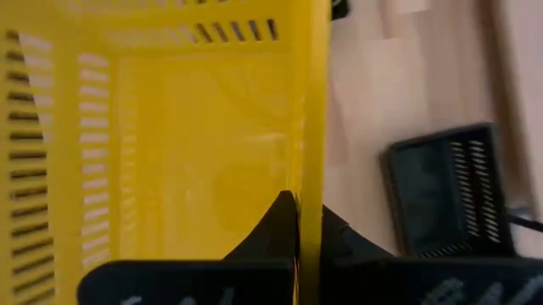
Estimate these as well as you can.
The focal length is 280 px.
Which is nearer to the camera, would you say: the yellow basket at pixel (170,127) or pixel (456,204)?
The yellow basket at pixel (170,127)
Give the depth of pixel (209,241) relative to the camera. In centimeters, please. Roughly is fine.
15 cm
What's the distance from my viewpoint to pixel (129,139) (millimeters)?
155 mm
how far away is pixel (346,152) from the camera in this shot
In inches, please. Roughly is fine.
13 in
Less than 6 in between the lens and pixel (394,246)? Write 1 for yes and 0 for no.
0
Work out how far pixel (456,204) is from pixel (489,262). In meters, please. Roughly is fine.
0.38 m
